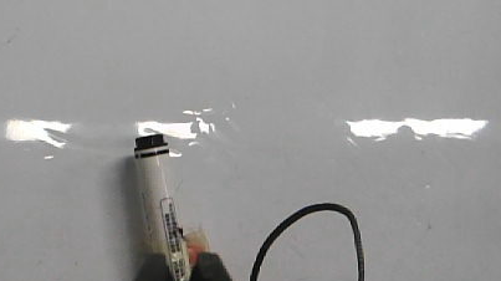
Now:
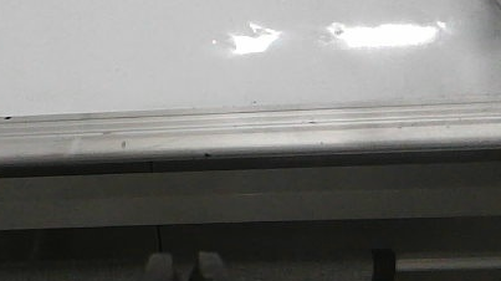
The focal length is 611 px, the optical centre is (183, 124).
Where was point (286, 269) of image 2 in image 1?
out of view
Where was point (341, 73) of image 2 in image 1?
out of view
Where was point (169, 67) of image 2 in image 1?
out of view
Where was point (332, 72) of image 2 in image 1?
out of view
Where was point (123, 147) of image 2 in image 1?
out of view
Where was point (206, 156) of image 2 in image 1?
out of view
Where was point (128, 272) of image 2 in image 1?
out of view
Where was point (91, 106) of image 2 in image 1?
out of view
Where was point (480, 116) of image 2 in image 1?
out of view
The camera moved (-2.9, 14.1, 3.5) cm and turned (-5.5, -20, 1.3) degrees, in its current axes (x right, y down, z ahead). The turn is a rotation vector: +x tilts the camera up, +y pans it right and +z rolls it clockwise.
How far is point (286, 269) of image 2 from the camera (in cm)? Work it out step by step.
Match in image 1: out of view, so can't triangulate
Estimated depth ≈ 33.8 cm
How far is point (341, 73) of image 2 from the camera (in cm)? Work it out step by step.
Match in image 1: out of view, so can't triangulate
Estimated depth ≈ 24.9 cm
